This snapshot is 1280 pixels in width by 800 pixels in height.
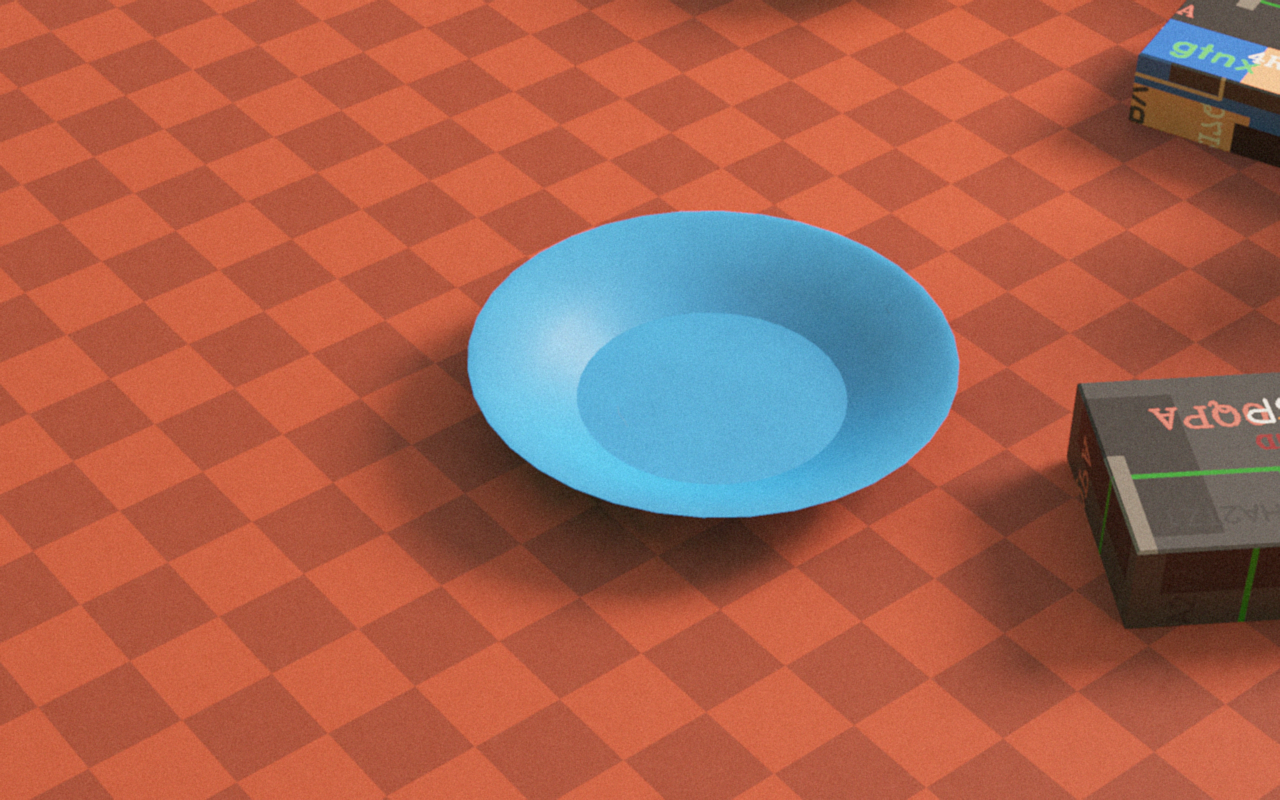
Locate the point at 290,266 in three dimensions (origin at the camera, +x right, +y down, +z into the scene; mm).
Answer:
(-114, -44, 825)

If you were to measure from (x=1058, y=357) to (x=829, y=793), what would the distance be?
7.80 inches

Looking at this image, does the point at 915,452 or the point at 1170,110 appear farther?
the point at 1170,110

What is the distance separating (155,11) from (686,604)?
0.373m

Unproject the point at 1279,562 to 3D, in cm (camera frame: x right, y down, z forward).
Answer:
(17.3, 4.4, 68.5)

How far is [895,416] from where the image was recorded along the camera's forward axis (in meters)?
0.747

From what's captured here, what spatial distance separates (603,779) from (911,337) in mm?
190

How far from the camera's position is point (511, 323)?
775 millimetres

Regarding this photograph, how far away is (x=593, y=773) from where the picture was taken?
2.150 feet

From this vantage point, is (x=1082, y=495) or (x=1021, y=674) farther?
(x=1082, y=495)

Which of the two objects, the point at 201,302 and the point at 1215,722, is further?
the point at 201,302

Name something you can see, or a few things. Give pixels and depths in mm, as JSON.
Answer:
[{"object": "plate", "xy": [713, 364], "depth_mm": 780}]

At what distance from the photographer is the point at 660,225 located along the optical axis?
810 mm

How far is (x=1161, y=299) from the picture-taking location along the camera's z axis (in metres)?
0.813

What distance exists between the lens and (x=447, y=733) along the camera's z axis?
2.185 feet

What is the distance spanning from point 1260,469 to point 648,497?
0.171m

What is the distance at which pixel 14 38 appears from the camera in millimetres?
934

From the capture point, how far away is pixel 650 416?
29.94 inches
